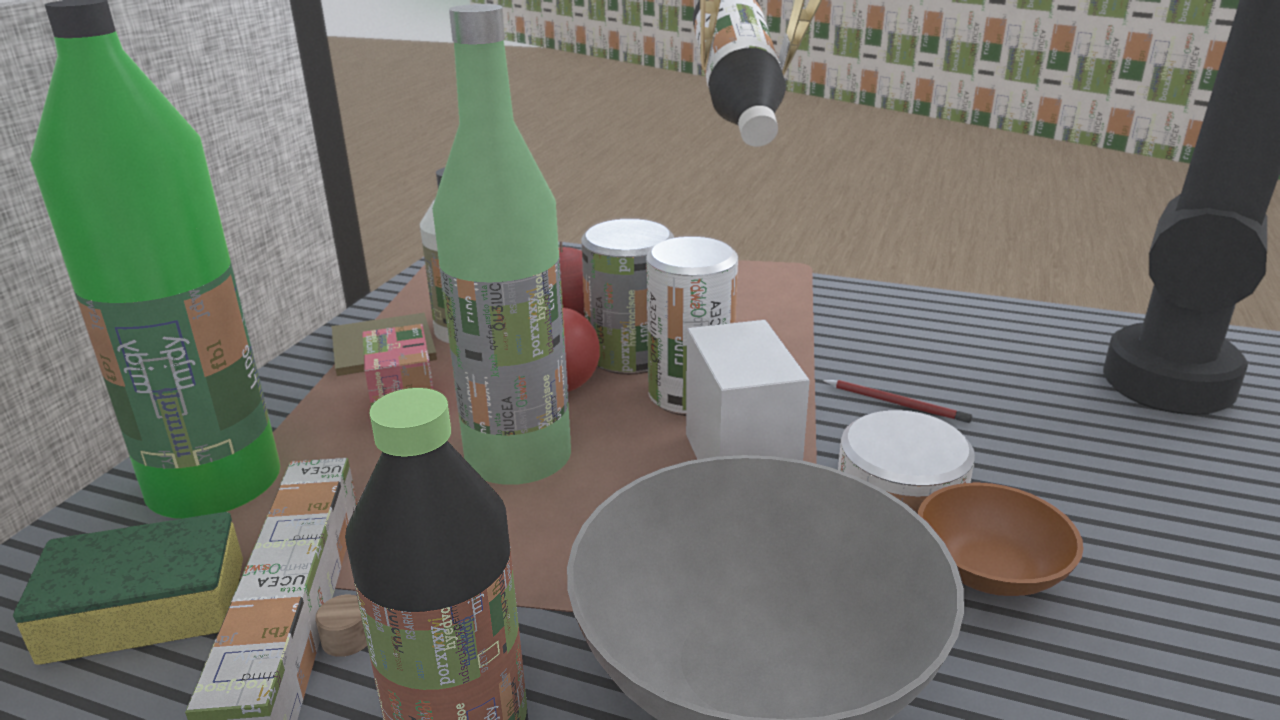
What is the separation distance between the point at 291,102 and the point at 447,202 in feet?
1.981

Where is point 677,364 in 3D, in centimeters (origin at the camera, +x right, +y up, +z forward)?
(2.7, -0.3, 68.5)

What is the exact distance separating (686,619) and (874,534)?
113 mm

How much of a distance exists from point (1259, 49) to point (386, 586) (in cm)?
61.6

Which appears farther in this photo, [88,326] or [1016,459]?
[1016,459]

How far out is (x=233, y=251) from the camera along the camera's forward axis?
1004 millimetres

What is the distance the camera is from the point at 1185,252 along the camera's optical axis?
65.6 centimetres

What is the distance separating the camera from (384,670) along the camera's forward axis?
0.400 metres

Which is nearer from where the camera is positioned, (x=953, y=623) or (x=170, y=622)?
(x=953, y=623)

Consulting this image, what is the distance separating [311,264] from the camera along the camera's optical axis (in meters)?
1.127

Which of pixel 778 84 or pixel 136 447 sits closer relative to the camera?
pixel 136 447

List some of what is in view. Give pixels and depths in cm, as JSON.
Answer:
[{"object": "pen", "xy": [901, 400], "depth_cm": 71.5}]

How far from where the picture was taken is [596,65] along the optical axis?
4.839 m

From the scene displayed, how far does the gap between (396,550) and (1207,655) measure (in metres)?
0.423

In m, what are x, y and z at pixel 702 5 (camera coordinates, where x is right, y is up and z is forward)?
(0.051, 0.287, 0.757)

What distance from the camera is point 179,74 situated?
903mm

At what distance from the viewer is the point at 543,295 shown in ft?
1.913

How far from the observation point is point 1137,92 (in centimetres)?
324.9
